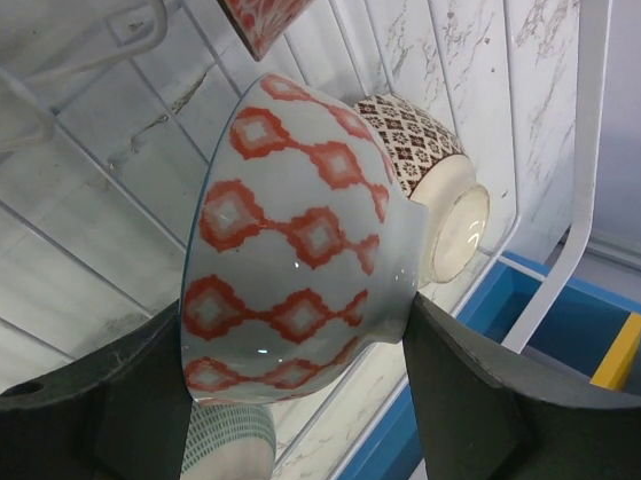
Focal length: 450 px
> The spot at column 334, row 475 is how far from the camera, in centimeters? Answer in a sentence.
The distance from the camera to the spot at column 334, row 475 is 41 centimeters.
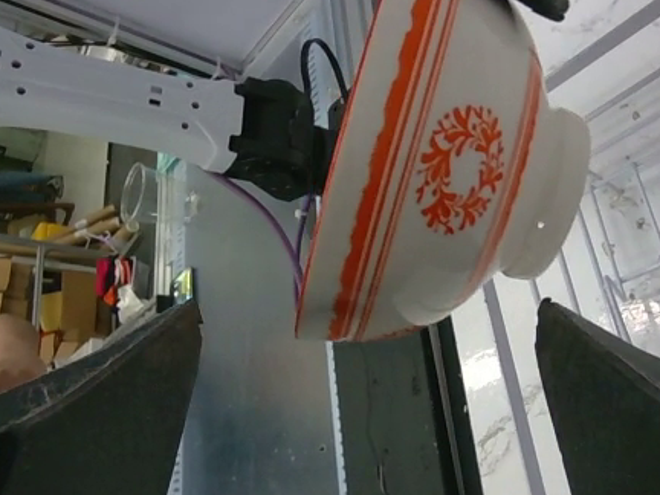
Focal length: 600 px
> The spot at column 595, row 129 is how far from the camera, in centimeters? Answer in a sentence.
The distance from the camera to the spot at column 595, row 129 is 38 centimeters.
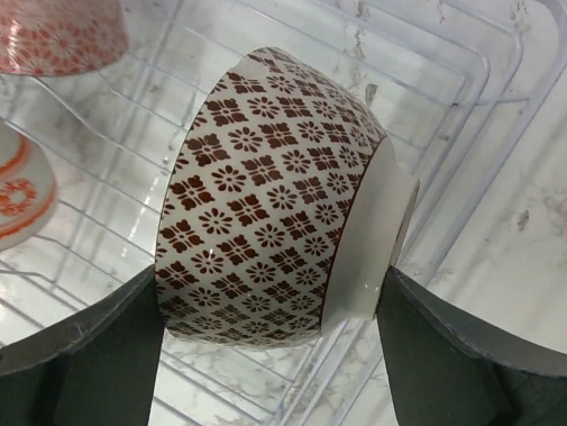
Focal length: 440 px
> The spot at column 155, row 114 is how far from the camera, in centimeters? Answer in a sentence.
The distance from the camera to the spot at column 155, row 114 is 32 centimeters.
